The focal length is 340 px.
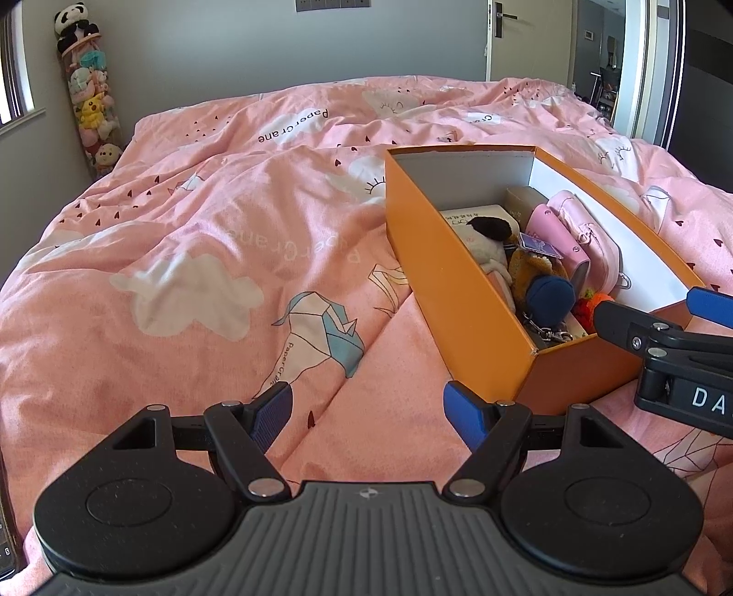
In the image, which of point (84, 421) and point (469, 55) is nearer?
point (84, 421)

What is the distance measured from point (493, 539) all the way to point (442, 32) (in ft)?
7.81

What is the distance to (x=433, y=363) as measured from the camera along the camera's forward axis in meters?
0.30

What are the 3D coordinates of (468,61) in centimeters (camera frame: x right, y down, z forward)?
(66.7, -159.2, 174.2)

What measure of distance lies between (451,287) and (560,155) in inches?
15.67

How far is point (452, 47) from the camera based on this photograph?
5.487 ft

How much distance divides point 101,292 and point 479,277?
0.29 metres

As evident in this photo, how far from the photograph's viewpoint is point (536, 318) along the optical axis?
0.877 ft

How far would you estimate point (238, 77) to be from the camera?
62.68 inches

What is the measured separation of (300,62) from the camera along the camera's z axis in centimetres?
162.4

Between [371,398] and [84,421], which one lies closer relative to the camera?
[84,421]

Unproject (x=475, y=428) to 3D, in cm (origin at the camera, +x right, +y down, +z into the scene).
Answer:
(3.7, 4.2, 10.6)

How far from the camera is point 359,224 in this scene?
41.3 centimetres

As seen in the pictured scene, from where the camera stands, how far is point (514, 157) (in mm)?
392

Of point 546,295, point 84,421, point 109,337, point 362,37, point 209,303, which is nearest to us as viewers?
point 84,421

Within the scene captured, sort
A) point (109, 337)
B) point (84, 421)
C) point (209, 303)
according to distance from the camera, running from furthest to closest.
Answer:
point (209, 303) > point (109, 337) > point (84, 421)

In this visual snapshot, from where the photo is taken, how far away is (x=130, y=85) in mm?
1377

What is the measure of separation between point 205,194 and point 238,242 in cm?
17.9

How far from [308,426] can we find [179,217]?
1.186 feet

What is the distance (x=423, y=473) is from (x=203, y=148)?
740 mm

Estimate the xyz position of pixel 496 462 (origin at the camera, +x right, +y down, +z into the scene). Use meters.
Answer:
(0.029, 0.035, 0.067)

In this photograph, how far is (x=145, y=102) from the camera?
149.5 centimetres

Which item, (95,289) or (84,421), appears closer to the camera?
(84,421)
